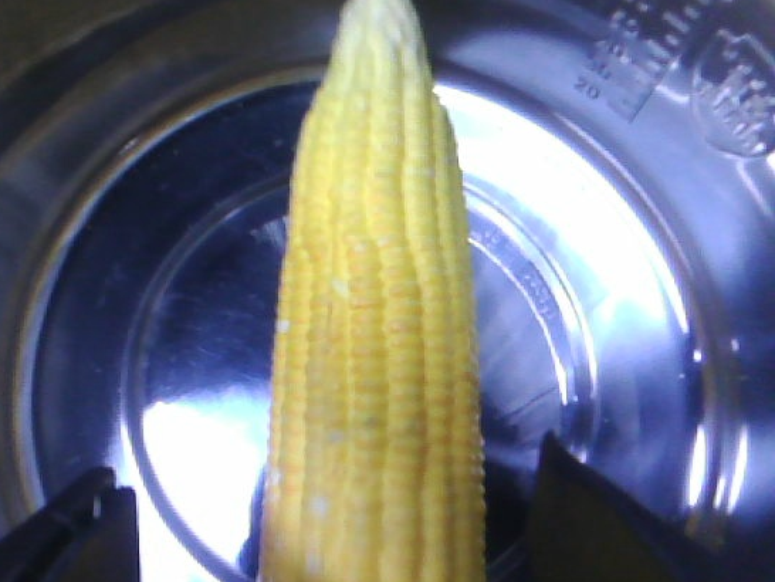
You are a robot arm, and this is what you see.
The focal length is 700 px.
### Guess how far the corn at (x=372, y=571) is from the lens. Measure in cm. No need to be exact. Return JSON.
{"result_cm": 11}

